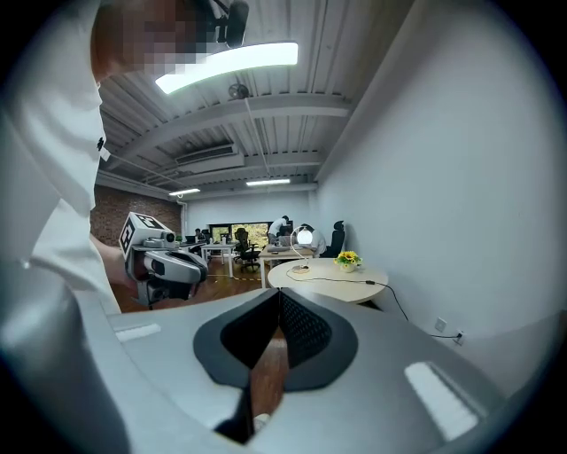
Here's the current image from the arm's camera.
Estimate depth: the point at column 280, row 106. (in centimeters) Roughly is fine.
140
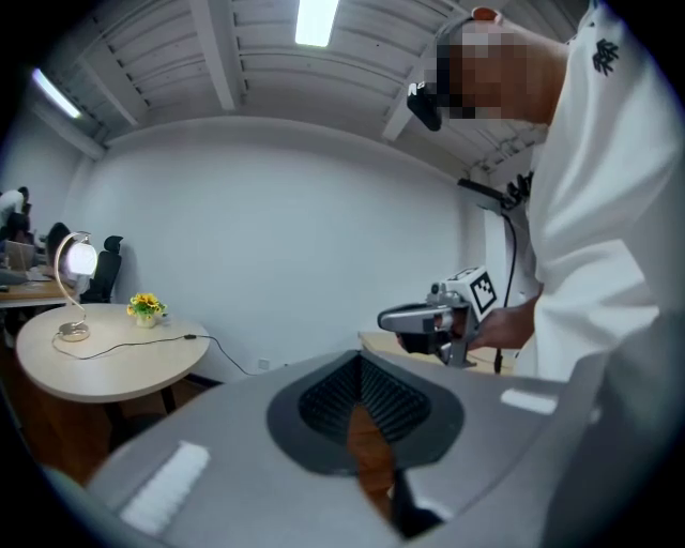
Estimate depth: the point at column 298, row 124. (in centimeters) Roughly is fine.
117
